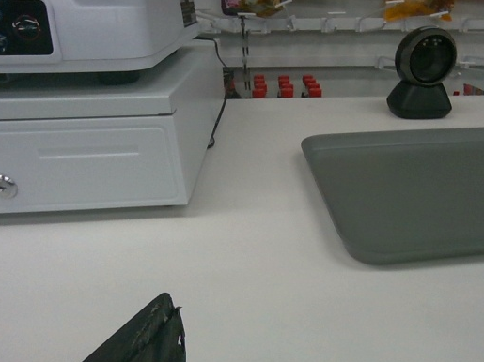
1. Does the TCP fall short of the white cash register box after 0.4 m along its heading?
A. No B. Yes
A
2. Estimate how far the white cash register box sits to the left or right of the gripper tips.
A. left by 0.184 m B. right by 0.184 m
A
